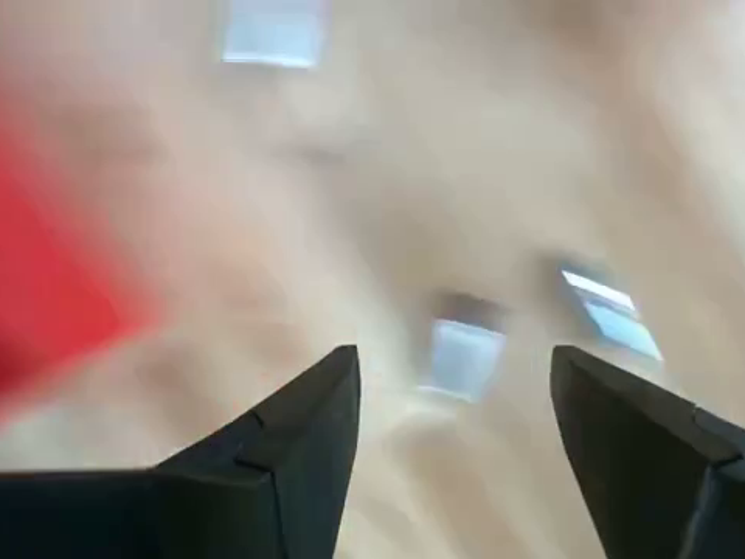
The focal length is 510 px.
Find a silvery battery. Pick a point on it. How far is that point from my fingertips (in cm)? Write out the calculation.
Where the fingertips would meet: pixel (465, 366), depth ≈ 10.9 cm
Silvery battery: pixel (273, 38), depth ≈ 23.2 cm
Ahead = object depth − fingertip depth = 23.2 − 10.9 = 12.3 cm
Right of the fingertips ≈ -7.7 cm
Down from the fingertips ≈ -13.1 cm
Straight-line distance = √(ahead² + right² + down²) = √(12.3² + (-7.7)² + (-13.1)²) = 19.5 cm
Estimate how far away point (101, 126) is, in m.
0.246
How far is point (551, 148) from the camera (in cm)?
23.1
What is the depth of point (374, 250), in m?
0.244
